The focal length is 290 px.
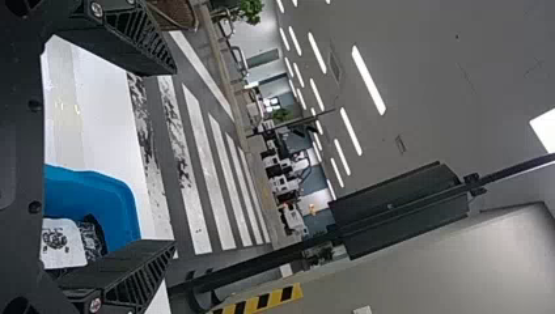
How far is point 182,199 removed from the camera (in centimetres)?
254.3

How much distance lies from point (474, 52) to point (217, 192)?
3042mm

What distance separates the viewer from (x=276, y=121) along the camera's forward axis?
22.496ft

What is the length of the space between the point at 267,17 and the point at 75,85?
7.494m

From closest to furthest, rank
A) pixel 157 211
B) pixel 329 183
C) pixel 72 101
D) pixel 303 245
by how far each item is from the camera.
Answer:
pixel 72 101 → pixel 303 245 → pixel 157 211 → pixel 329 183

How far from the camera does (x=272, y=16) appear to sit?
7138 millimetres

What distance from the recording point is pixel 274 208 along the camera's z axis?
6664mm

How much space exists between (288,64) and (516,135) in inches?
211.77

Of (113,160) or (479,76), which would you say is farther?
(479,76)

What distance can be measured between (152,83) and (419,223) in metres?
2.616

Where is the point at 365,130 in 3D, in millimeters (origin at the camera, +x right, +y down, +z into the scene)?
(1530, -467, 5152)

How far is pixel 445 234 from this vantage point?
82.88 inches

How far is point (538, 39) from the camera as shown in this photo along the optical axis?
1.747 meters

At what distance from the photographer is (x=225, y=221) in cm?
352.7

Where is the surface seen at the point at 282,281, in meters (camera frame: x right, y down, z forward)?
(0.005, 1.104, 2.478)

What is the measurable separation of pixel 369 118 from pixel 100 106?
471.3cm

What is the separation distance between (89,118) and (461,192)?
161.8 centimetres

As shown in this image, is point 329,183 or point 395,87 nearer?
point 395,87

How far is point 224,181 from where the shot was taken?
4113mm

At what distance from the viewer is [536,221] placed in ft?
6.566

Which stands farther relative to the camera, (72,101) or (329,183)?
(329,183)

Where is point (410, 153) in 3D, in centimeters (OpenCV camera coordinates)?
(173.9, -2.9, 382.4)

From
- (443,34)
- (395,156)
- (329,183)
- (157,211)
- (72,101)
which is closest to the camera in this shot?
(72,101)
